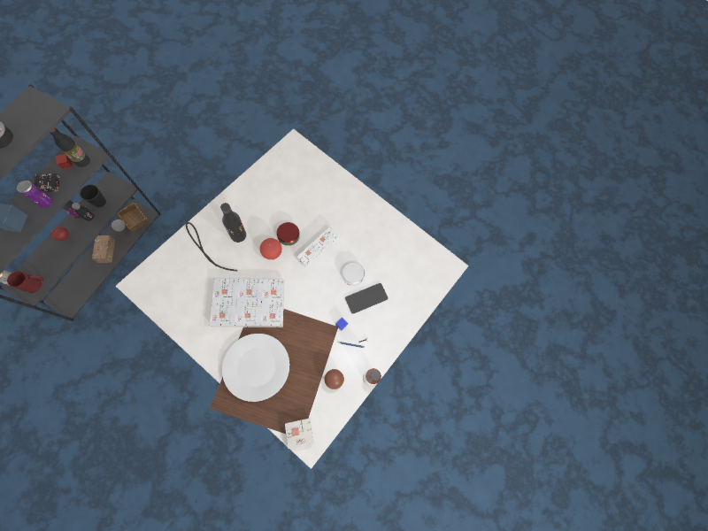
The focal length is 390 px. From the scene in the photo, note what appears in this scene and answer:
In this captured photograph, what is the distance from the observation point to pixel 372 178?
8.224ft

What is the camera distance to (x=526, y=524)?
1.958 m

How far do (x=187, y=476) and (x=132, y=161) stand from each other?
1799 millimetres

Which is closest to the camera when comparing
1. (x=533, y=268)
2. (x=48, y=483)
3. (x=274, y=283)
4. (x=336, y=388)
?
(x=336, y=388)

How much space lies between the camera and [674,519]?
203.0 centimetres

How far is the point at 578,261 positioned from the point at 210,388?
2.272m

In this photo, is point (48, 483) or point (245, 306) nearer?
point (245, 306)

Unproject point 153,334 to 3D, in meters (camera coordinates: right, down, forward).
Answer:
(-1.058, 0.362, 2.082)

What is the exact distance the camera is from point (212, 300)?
1372 mm

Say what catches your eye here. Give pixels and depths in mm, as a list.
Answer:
- phone (365,298): 1447 mm
- book (248,303): 1381 mm
- bottle (372,376): 1234 mm
- ball (334,379): 1289 mm

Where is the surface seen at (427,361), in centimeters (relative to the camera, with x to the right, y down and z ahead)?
(40.1, 52.8, 216.9)

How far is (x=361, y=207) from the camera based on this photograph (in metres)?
1.573

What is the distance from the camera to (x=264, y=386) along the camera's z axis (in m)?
1.319

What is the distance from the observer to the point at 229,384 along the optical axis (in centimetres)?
130.2

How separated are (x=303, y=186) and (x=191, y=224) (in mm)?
451

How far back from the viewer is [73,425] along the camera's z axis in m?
1.913

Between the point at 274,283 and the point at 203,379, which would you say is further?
the point at 203,379

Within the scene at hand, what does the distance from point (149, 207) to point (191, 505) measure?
159.6 centimetres
